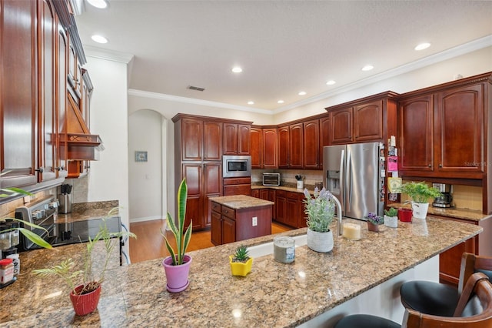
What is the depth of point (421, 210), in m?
2.121
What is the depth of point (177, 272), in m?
0.938
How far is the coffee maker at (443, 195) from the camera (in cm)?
295.9
